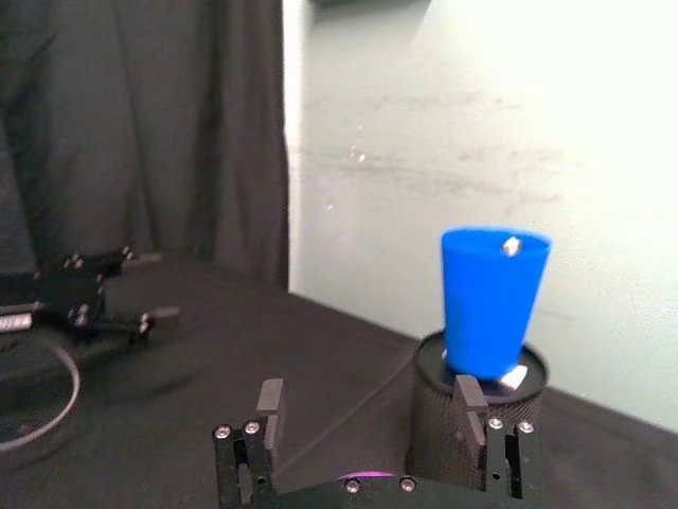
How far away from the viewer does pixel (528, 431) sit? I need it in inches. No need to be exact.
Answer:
5in.
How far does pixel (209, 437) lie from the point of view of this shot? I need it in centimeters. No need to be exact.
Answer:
34cm.
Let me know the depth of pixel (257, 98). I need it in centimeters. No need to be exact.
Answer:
88cm.
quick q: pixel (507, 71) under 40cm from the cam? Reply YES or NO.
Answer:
NO.
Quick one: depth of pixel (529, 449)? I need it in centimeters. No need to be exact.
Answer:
13cm.
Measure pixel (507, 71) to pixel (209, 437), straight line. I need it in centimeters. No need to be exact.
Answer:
65cm.
